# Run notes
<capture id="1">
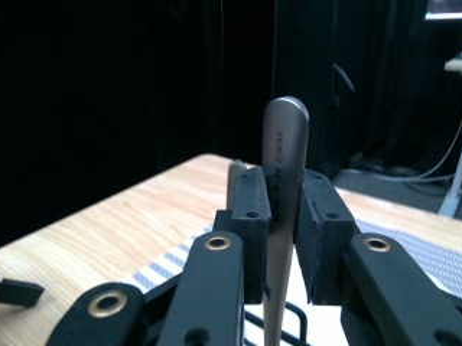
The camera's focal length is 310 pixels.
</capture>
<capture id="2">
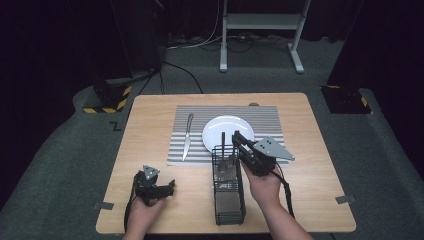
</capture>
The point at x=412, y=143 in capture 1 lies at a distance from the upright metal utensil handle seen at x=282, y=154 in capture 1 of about 205.2 cm.
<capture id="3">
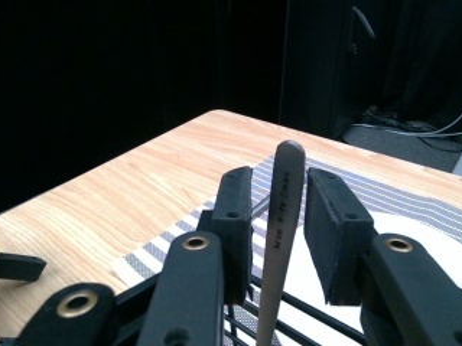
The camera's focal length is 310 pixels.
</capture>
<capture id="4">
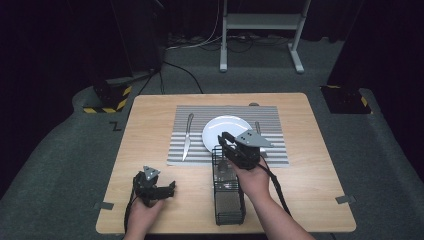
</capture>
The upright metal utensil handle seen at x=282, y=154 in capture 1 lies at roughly 9.4 cm from the camera.
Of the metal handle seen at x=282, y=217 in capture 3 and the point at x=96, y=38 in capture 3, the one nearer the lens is the metal handle seen at x=282, y=217 in capture 3.
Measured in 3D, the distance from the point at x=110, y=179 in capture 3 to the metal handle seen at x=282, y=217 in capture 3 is 42.3 cm.
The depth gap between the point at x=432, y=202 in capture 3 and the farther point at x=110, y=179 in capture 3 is 9.8 cm.
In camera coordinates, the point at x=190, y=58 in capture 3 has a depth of 146.8 cm.
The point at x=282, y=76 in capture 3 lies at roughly 137.5 cm from the camera.
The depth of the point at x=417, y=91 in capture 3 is 174.4 cm.
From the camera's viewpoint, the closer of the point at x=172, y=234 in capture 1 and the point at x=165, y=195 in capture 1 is the point at x=172, y=234 in capture 1.
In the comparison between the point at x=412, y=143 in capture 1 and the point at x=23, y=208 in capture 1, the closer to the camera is the point at x=23, y=208 in capture 1.
